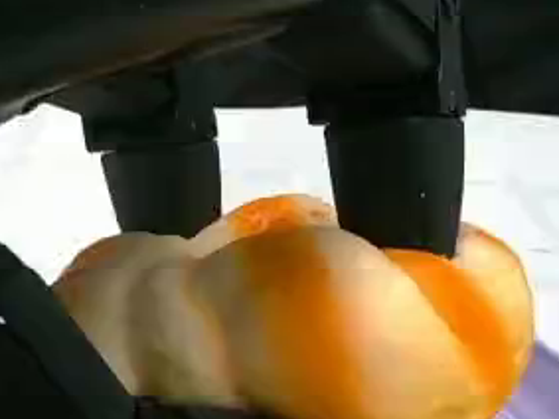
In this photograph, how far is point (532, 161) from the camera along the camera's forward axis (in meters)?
0.476

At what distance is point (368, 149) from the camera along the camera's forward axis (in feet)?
0.423

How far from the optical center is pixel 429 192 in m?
0.127

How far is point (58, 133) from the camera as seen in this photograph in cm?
43.4

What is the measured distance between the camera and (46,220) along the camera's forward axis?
35.4 cm

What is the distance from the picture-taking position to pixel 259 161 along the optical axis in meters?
0.433

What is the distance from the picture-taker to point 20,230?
34.5cm

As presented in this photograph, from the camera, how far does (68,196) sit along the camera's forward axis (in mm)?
376
